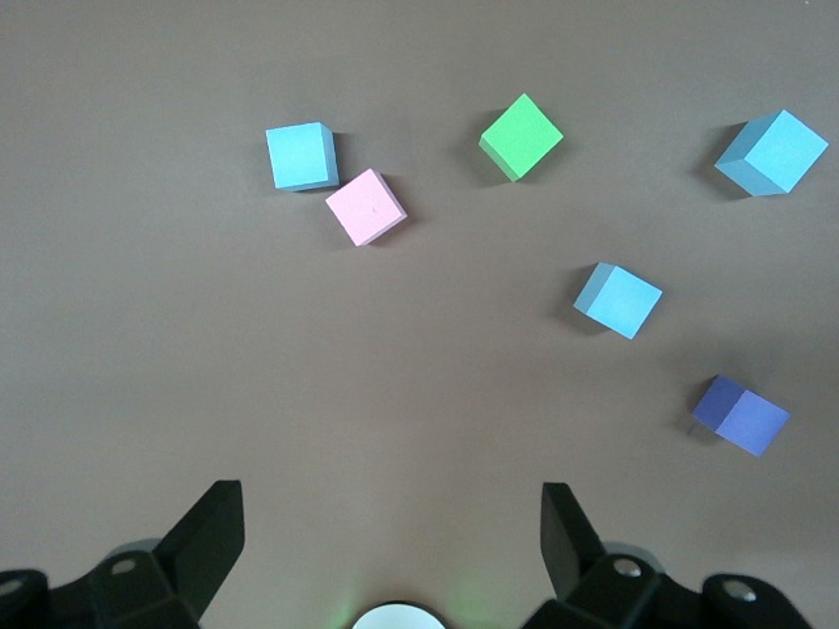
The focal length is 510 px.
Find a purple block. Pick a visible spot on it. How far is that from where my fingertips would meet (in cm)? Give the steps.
Where the fingertips would meet: pixel (391, 512), depth ≈ 16.4 cm
Purple block: pixel (743, 418), depth ≈ 56.3 cm
Forward = object depth - fingertip depth = 56.3 - 16.4 = 39.9 cm
Right of the fingertips ≈ 36.8 cm
Down from the fingertips ≈ 4.8 cm
Straight-line distance = √(forward² + right² + down²) = √(39.9² + 36.8² + 4.8²) = 54.5 cm
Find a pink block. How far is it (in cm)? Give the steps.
Location: (365, 206)
Edges: (348, 182), (382, 232)
Span in the image = √((382 - 348)² + (232 - 182)²) = 60 px
True span ≈ 6.4 cm
Distance from the camera = focal length · true span / span in the image = 510 · 6.4 / 60 = 54.4 cm
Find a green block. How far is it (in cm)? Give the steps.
Location: (519, 138)
Edges: (500, 117), (540, 159)
Span in the image = √((540 - 500)² + (159 - 117)²) = 58 px
True span ≈ 5.9 cm
Distance from the camera = focal length · true span / span in the image = 510 · 5.9 / 58 = 51.9 cm
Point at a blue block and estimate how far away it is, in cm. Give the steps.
Location: (776, 147)
Edges: (742, 131), (801, 177)
Span in the image = √((801 - 742)² + (177 - 131)²) = 75 px
True span ≈ 7.8 cm
Distance from the camera = focal length · true span / span in the image = 510 · 7.8 / 75 = 53.0 cm
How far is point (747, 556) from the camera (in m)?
0.665
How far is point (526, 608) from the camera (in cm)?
69.6
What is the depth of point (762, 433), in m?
0.565
